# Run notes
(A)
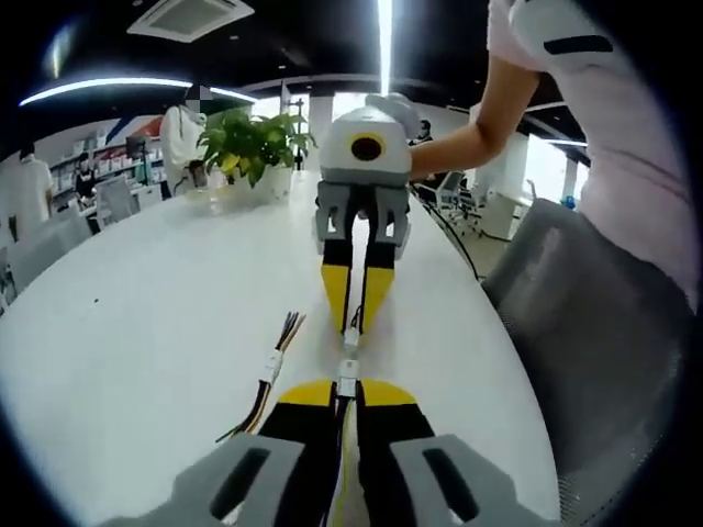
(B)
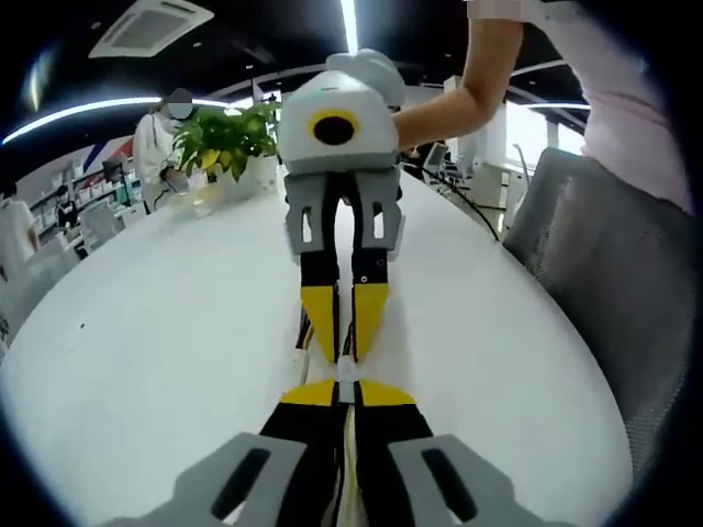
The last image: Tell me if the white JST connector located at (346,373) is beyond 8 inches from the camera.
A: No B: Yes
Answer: A
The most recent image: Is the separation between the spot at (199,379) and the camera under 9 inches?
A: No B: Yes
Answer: B
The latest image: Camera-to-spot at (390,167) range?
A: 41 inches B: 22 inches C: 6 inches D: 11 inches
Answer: C
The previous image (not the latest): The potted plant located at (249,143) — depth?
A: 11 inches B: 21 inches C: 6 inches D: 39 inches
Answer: B
